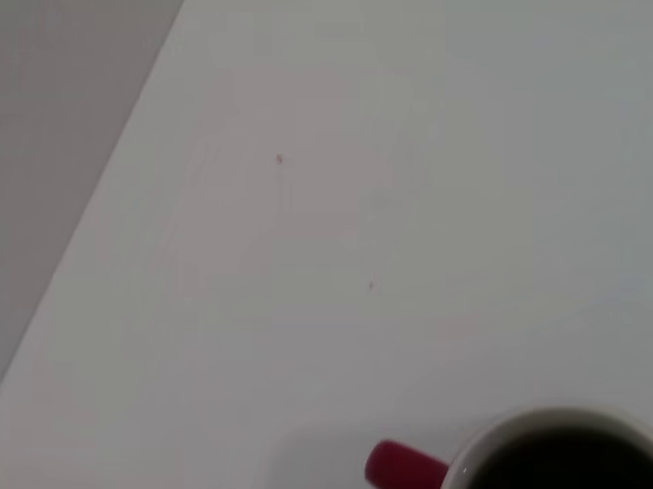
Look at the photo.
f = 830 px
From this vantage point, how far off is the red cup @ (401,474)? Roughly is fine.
32 cm.
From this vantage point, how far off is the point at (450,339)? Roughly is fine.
37 cm.
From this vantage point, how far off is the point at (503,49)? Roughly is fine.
43 cm.
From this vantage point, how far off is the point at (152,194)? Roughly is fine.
47 cm.
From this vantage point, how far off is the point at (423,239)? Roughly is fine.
40 cm.
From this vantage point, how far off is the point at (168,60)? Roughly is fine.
51 cm.
